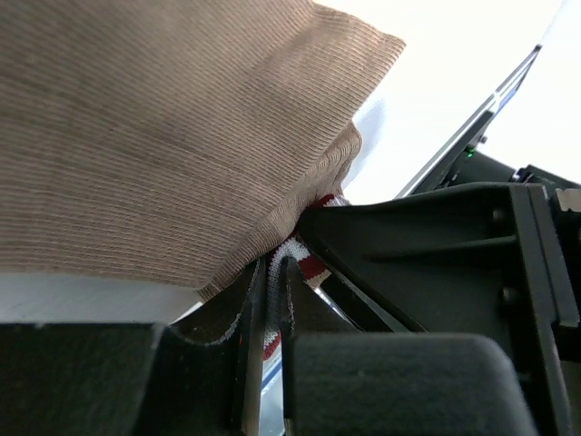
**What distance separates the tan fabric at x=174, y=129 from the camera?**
8.2 centimeters from the camera.

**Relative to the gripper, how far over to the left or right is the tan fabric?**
2.0 centimeters to the left to line up with the tan fabric.

